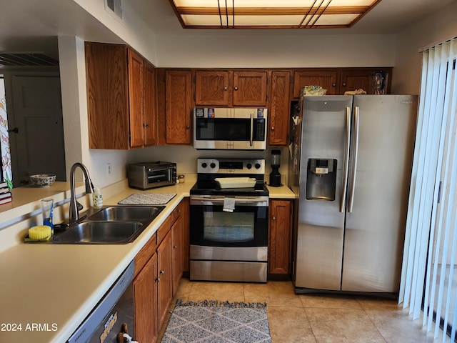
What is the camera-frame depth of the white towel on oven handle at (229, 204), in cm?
261.1
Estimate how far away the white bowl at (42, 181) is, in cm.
192.9
